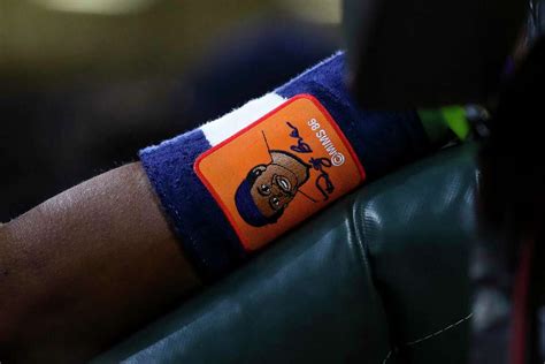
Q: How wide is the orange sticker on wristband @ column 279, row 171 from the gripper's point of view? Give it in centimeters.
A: 6.8
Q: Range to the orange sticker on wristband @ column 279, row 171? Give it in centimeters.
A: 52.9
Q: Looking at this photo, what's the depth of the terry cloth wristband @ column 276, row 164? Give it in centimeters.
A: 52.9
